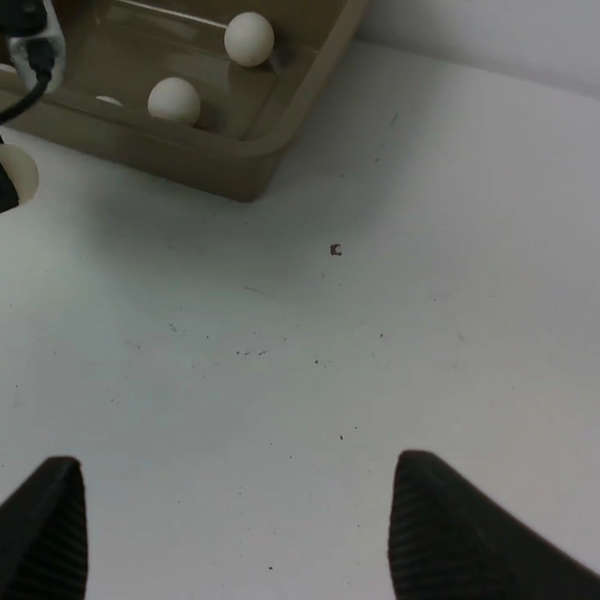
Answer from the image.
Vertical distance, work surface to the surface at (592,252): 0 cm.
